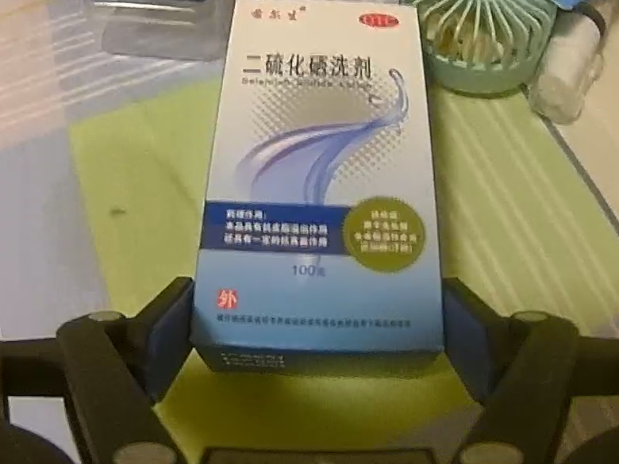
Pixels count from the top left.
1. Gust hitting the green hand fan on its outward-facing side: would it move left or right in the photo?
Left.
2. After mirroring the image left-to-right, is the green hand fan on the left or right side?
Left.
